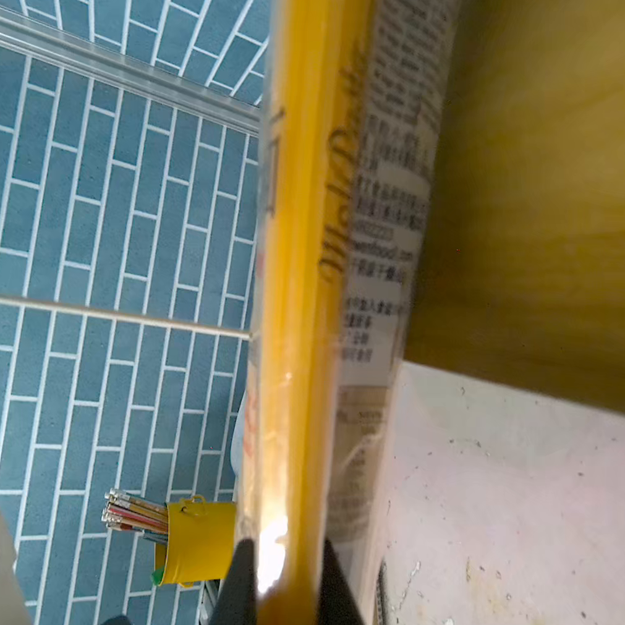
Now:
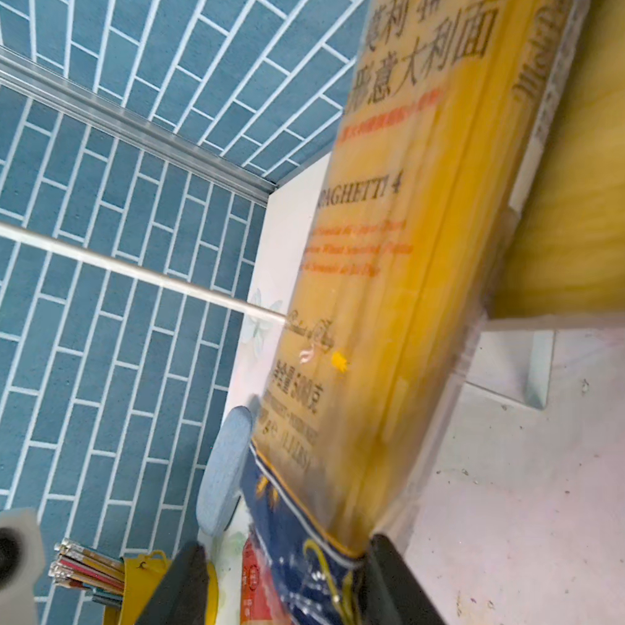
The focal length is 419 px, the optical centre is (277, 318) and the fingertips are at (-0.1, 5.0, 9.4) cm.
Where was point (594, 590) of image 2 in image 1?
[602, 574]
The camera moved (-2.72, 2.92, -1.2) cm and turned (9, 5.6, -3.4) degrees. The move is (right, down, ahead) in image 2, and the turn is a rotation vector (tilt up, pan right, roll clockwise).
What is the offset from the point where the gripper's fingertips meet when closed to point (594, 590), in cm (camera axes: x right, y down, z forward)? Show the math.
In image 1: (602, 574)
Lens distortion: small
Without the rotation = (602, 574) rotated by (-9, -5.6, 3.4) degrees = (556, 671)
Shift in y = 671 - 590 = 81 px
Pixels from centre = 671 - 318 = 353 px
Depth = (focal length · move down - pixels from centre · move ahead) / shift = (419 · 2.92 - 353 · (-1.2)) / 81 = (1223.48 - (-423.6)) / 81 = 1647.08 / 81 = 20.3 cm
Right of the camera ≈ 15.4 cm
Down from the camera ≈ 12.3 cm
From the fingertips = (right, down, depth) - fingertips = (15.4, 12.3, 20.3) - (-0.1, 5.0, 9.4) = (15.5, 7.3, 10.9) cm
Would closing now pinch that exact spot? no
